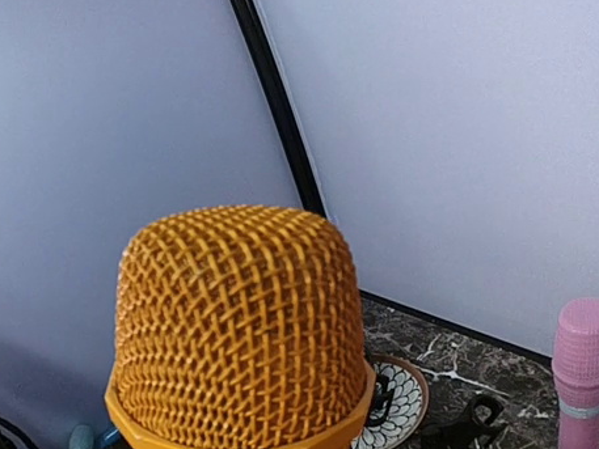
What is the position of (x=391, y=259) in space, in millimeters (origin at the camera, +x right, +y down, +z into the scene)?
(174, 65, 836)

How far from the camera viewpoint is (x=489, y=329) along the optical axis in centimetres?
69.8

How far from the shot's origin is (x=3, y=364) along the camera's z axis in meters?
0.600

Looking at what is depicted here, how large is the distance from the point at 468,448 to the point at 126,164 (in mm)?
638

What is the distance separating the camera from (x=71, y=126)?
634 millimetres

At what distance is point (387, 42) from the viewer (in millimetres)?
605

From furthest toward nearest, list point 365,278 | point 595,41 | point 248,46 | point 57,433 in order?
point 365,278
point 248,46
point 57,433
point 595,41

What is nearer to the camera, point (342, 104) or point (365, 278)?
point (342, 104)

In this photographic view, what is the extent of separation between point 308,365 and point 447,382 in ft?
2.103

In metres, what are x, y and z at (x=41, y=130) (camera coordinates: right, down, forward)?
(-0.395, -0.152, 0.605)

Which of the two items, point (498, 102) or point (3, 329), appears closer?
point (498, 102)

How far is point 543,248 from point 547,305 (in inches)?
3.73

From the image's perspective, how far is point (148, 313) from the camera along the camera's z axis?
6.2cm

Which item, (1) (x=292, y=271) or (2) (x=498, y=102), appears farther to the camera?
(2) (x=498, y=102)

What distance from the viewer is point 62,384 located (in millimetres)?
667

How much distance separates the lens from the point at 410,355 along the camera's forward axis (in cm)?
70.5

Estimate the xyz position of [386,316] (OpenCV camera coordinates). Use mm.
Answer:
(164, 170, 823)

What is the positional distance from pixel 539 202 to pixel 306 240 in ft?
1.842

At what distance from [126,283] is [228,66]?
0.793 meters

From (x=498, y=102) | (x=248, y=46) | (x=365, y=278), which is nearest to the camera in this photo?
(x=498, y=102)

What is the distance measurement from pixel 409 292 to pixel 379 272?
78 millimetres

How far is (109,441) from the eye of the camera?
68.7 centimetres

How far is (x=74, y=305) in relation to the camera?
0.670 m
